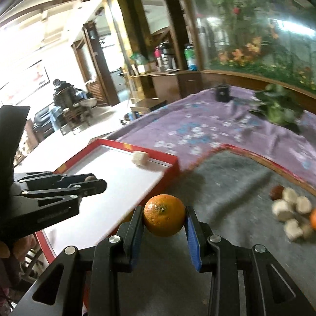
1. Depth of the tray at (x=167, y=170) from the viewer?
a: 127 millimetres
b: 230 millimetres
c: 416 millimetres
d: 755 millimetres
b: 230 millimetres
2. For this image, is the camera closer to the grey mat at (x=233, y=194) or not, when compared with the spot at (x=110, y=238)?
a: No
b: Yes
a: No
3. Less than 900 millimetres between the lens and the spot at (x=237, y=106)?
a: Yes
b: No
a: Yes
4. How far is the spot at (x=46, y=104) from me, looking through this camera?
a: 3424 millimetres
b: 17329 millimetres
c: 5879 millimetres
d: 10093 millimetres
a: 3424 millimetres
